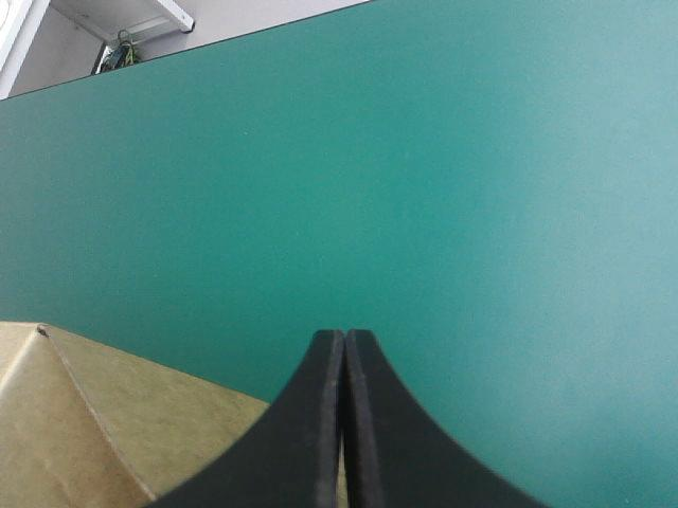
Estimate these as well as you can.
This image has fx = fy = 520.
Between pixel [565, 471] and pixel [278, 478], what's the distance? (Unit: mm) Roughly is fine. Answer in a sentence.

Pixel [278, 478] lies at a distance from pixel [565, 471] of about 214 mm.

camera to pixel [236, 171] distance pls
(Unit: mm) Roughly is fine. Answer in a sentence.

Looking through the camera, pixel [236, 171] is about 431 mm away.

Is pixel [565, 471] or pixel [322, 445] the nearer one? Answer in a sentence.

In the depth comparison of pixel [565, 471] and pixel [322, 445], the closer one is pixel [322, 445].

Which one is less deep in the scene, pixel [190, 313] or pixel [507, 325]? Answer in a sentence.

Comparing pixel [190, 313] with pixel [507, 325], the nearer to the camera is pixel [507, 325].

How far away from the viewer does pixel [233, 147] sit? (Unit: mm) Roughly is fine. Answer in a sentence.

Measured from the camera, pixel [233, 147] is 446 mm away.

